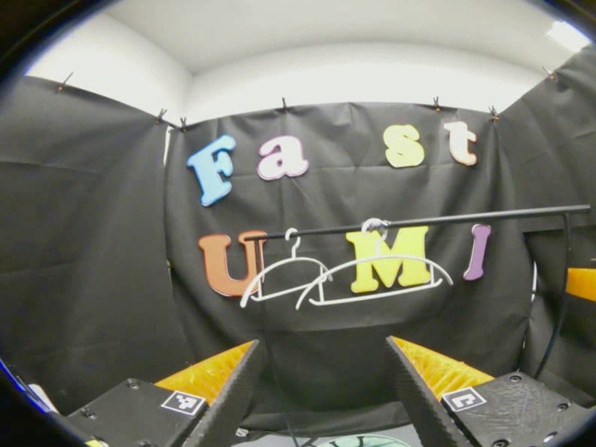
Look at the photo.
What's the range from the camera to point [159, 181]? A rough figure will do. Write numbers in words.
Ninety-four centimetres.
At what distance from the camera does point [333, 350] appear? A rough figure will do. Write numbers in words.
Seventy-nine centimetres.
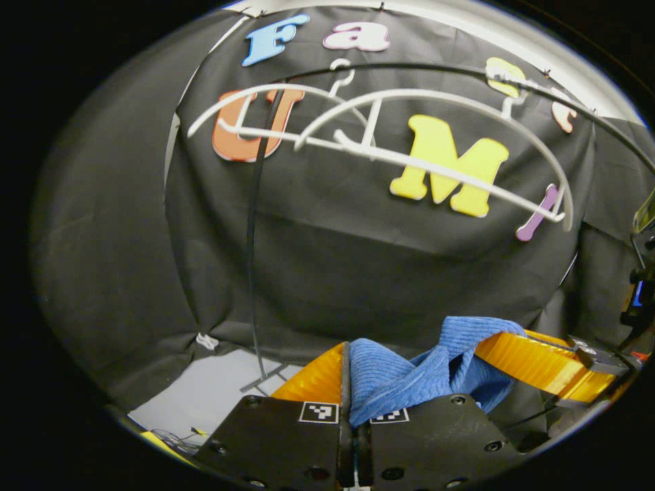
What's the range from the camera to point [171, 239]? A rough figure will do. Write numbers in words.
Sixty-six centimetres.
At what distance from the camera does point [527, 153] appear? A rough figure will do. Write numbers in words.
Forty-two centimetres.
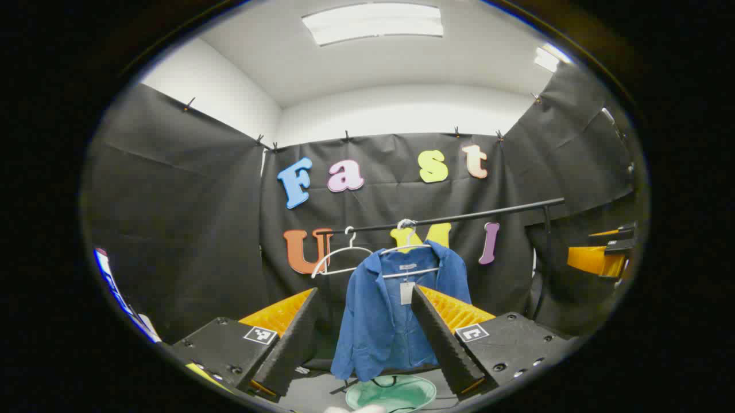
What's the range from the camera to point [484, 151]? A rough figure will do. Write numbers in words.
Ninety-two centimetres.
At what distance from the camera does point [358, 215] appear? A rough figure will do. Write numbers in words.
Ninety-eight centimetres.
